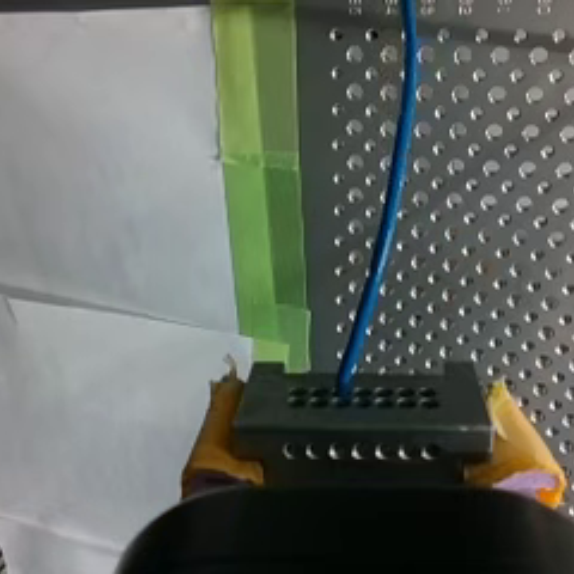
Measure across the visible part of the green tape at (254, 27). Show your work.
True size ~ 4.9 cm
Edges: (226, 187), (300, 183)
Size in pixels = sqrt((300 - 226)**2 + (187 - 183)**2) = 74 px
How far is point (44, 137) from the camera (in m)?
0.476
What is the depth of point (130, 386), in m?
0.546
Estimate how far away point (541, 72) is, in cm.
38.5
